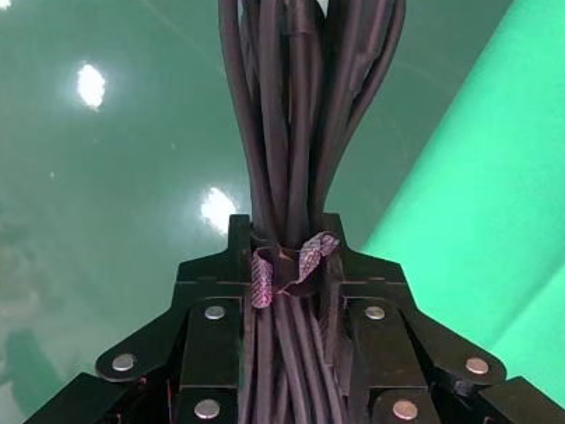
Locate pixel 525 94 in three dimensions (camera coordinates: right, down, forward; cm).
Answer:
(14.7, -7.2, 38.0)

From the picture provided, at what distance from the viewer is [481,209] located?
1.369 feet

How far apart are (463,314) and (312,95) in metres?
0.343

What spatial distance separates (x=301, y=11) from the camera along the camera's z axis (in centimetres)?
13.6

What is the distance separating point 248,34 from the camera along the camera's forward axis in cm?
14.1

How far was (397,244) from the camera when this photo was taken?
0.466m

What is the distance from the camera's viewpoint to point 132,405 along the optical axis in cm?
10.2

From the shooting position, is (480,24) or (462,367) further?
(480,24)

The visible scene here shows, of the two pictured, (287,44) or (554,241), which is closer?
(287,44)

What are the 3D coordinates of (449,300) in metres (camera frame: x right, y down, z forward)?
(0.121, 0.065, 0.450)

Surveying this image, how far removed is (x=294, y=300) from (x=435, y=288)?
32.4 centimetres

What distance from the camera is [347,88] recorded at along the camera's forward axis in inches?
5.59

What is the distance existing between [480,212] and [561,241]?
0.054m

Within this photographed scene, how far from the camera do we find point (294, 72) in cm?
14.1

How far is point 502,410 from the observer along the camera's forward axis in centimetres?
9.9

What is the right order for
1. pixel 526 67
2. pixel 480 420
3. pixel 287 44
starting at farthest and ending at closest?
pixel 526 67 → pixel 287 44 → pixel 480 420

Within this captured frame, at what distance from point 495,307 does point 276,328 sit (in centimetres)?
31.8

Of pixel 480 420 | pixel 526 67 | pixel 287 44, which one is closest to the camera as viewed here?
pixel 480 420

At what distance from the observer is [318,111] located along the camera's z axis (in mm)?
145

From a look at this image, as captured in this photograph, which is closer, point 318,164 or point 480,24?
point 318,164

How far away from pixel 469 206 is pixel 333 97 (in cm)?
30.4

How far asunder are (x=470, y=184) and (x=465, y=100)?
5.6 centimetres

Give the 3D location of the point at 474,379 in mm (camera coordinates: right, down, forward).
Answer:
(33, 29, 105)
